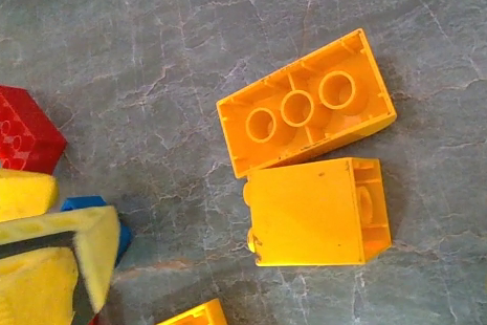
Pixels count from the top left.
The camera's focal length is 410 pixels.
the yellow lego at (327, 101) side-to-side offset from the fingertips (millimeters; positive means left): -15
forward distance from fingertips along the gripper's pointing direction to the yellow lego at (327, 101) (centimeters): 6
